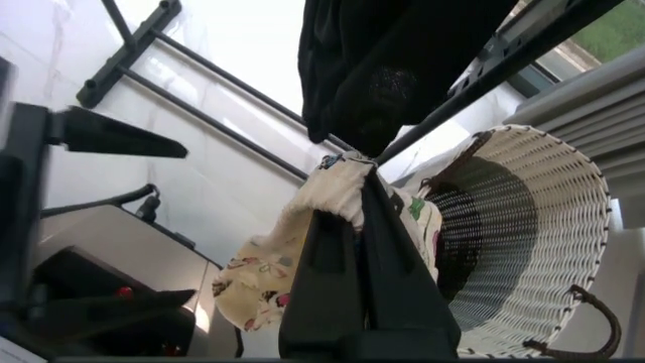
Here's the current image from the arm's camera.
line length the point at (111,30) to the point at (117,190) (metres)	0.446
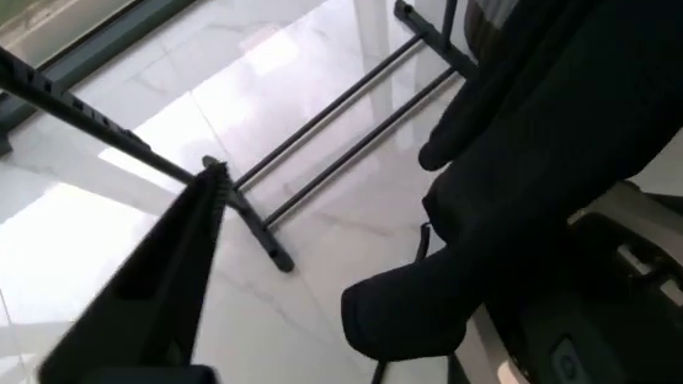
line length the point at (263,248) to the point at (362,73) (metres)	0.557
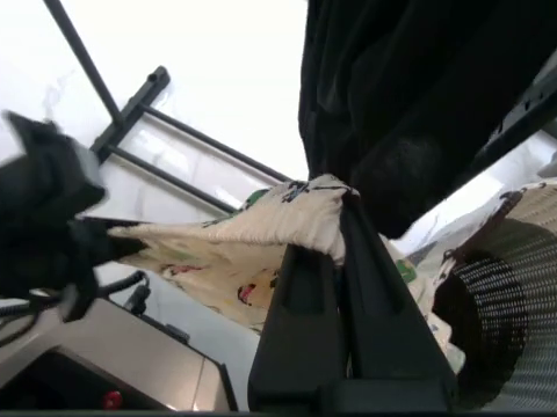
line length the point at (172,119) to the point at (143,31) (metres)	0.320
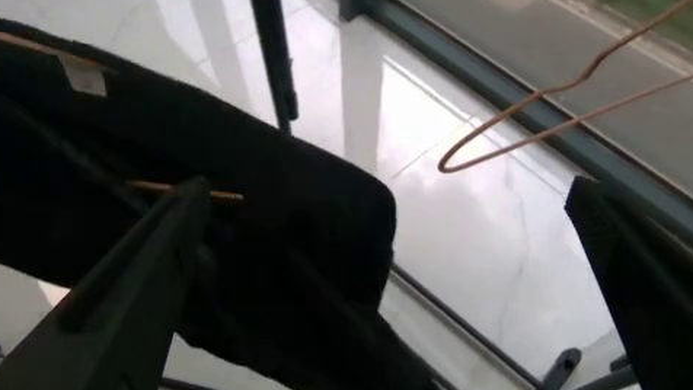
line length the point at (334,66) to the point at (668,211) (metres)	1.070
